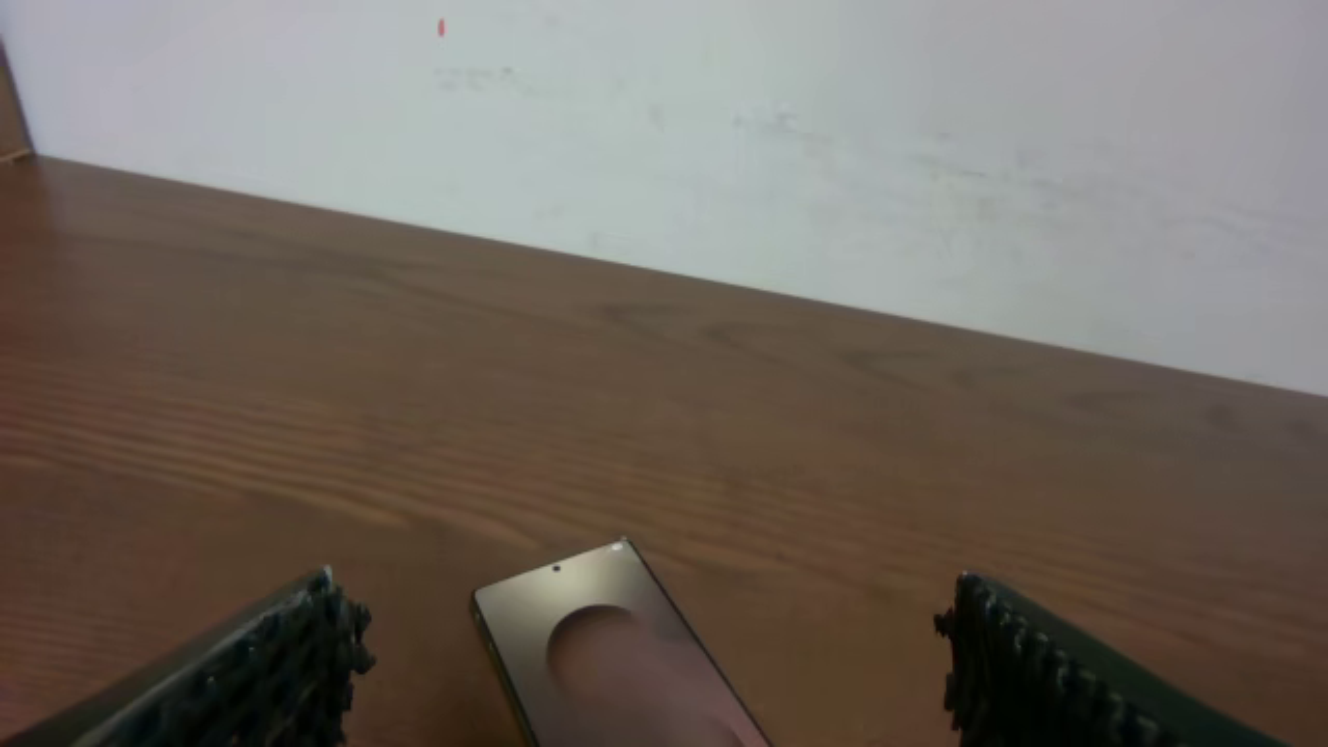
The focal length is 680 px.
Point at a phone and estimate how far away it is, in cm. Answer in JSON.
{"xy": [611, 675], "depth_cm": 26.0}
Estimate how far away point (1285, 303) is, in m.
0.634
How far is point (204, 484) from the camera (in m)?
0.312
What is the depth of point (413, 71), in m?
0.547
